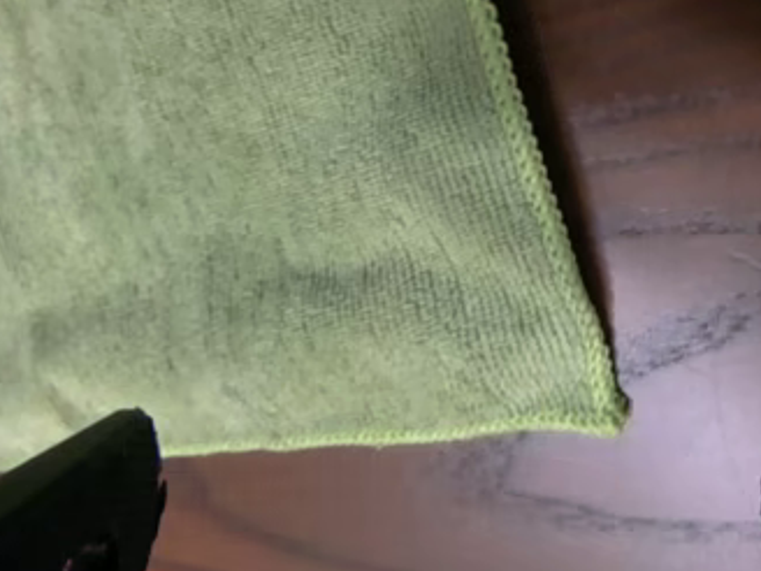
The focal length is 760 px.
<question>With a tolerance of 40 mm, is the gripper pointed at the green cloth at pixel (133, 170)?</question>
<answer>no</answer>
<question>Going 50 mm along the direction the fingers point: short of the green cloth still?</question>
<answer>yes</answer>
